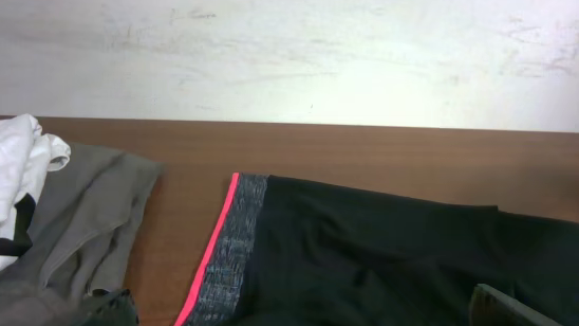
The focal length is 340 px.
### If this picture were projected onto a translucent screen, which side would the grey garment near (x=87, y=219) be on for someone watching from behind it: left or right?
right

### If you cut the picture in two and binned the half without the grey garment near (x=87, y=219), which half, right or left, did you bin?
right

